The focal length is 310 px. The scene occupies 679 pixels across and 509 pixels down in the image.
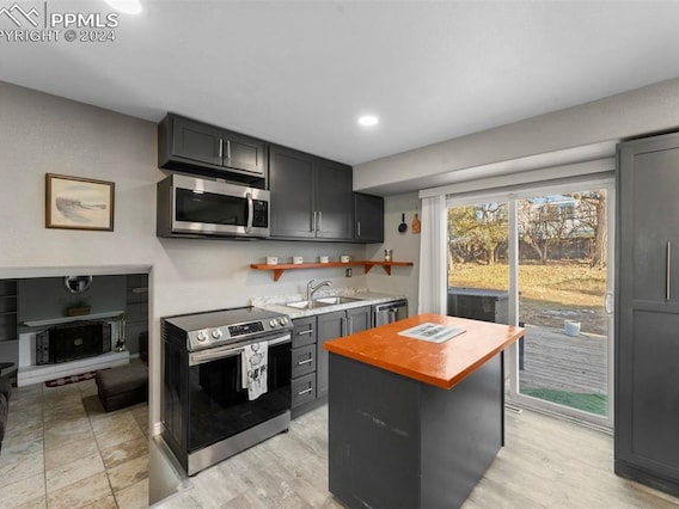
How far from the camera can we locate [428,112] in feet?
7.46

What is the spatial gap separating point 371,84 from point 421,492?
2.23 meters

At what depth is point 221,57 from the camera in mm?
1674

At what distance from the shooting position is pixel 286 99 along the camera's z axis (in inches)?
83.6

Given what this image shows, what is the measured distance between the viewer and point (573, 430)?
246 cm

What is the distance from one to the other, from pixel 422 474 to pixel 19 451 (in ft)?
10.4

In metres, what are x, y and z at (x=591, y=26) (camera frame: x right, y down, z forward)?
(1.17, -1.05, 1.37)

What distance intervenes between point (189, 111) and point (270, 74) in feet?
2.73

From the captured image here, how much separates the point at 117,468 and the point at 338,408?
72.5 inches

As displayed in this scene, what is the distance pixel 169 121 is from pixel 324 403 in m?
2.75

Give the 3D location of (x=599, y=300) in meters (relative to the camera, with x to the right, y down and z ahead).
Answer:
(2.21, 0.39, 2.52)

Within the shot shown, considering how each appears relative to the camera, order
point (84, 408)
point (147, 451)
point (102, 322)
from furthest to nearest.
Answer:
point (102, 322), point (84, 408), point (147, 451)

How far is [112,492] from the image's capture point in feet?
6.84

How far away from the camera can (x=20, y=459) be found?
244cm

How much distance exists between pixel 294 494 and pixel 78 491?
4.81ft

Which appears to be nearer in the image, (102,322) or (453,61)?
(453,61)

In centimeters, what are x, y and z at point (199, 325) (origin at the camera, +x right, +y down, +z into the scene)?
(-101, 52, 227)

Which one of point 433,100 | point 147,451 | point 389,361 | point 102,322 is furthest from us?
point 102,322

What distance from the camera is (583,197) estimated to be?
8.39 ft

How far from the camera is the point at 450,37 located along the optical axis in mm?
1464

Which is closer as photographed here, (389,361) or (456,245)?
(389,361)

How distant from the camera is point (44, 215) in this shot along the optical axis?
2.09 meters

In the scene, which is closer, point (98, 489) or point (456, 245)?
point (98, 489)
